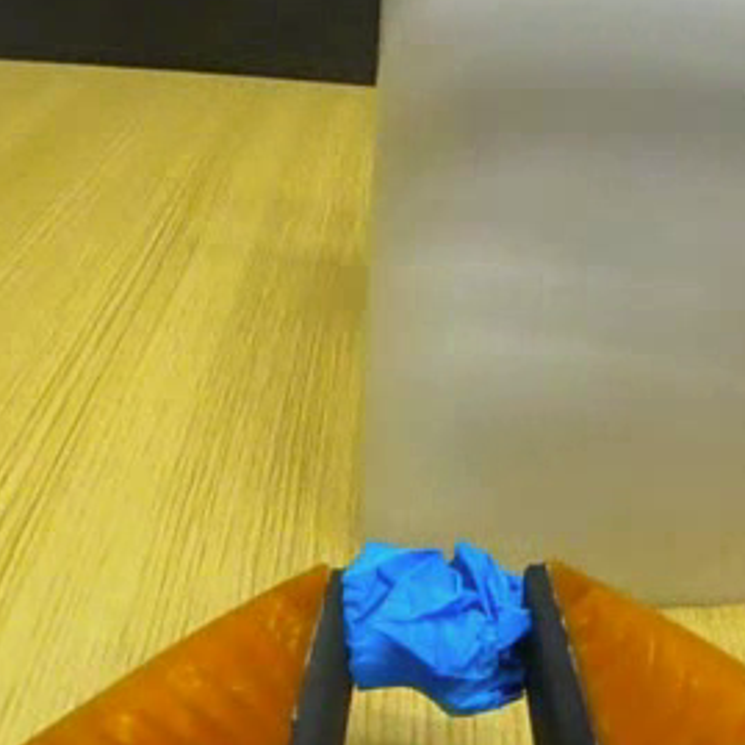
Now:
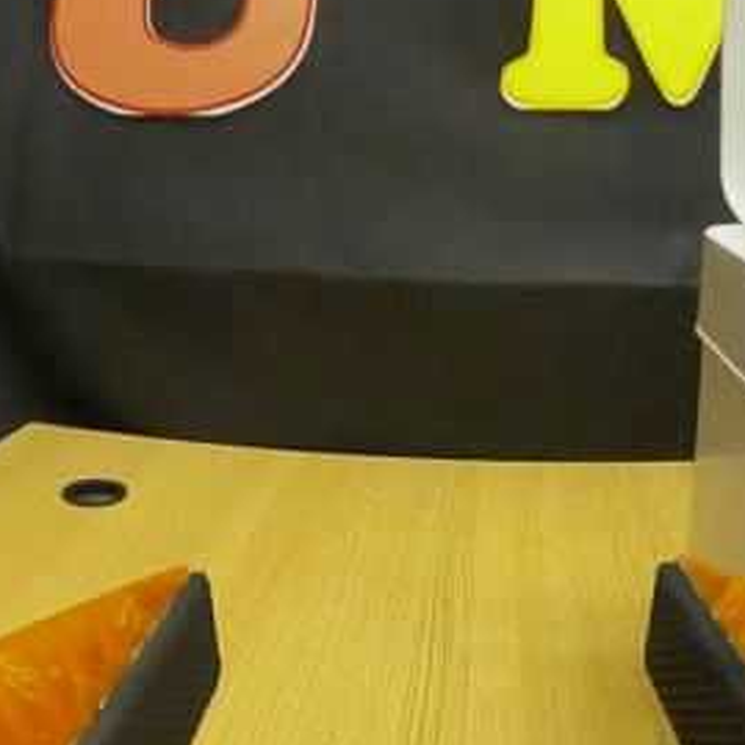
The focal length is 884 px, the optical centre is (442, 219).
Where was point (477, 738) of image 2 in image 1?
[179, 324]
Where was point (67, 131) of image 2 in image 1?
out of view
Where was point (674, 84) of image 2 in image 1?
out of view
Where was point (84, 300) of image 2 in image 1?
out of view
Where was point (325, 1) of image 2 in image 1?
out of view
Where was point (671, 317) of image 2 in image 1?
out of view
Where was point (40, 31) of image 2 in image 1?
out of view
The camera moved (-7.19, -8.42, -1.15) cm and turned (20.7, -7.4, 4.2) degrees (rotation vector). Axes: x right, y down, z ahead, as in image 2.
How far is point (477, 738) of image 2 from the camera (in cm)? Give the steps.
In image 1: (179, 324)
Lens distortion: too large to triangulate
Depth ≈ 33.3 cm
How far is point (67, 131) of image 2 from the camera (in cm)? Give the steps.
In image 1: out of view, so can't triangulate
Depth ≈ 76.0 cm
